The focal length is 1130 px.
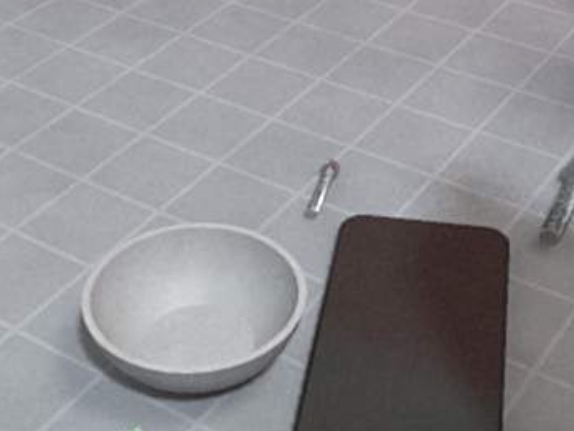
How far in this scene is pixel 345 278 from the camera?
0.49 m

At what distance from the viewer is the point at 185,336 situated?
466 millimetres

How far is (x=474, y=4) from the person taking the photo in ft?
2.31

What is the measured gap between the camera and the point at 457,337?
458 millimetres

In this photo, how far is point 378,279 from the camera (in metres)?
0.49

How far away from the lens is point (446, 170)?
56.4 centimetres
